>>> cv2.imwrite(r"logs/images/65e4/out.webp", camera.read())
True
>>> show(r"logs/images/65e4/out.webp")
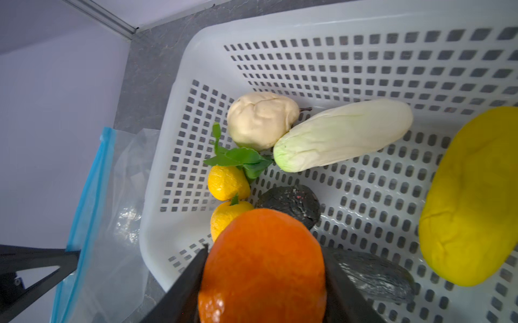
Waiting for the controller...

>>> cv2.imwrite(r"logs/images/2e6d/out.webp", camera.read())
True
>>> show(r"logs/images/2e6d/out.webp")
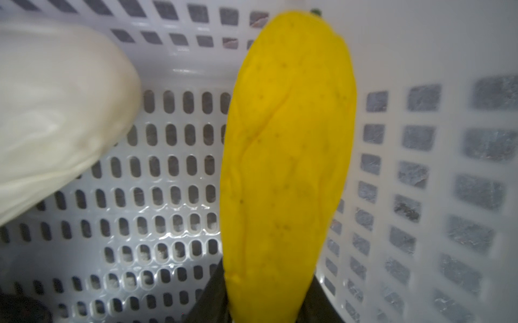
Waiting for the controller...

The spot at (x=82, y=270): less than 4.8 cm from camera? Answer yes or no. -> No
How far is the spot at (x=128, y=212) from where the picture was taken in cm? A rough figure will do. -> 11
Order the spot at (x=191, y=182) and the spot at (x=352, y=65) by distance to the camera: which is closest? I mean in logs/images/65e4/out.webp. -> spot at (x=352, y=65)
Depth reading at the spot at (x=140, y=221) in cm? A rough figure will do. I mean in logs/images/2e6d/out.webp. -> 11
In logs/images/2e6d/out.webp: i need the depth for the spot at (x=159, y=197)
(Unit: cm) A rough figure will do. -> 11
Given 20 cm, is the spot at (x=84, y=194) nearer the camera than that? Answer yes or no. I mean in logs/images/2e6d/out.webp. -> Yes
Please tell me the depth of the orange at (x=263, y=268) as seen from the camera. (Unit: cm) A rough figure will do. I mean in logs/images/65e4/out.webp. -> 7
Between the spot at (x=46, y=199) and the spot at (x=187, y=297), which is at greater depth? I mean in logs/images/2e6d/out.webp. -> spot at (x=187, y=297)
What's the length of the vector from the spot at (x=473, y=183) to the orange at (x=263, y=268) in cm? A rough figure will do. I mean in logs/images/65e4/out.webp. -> 15
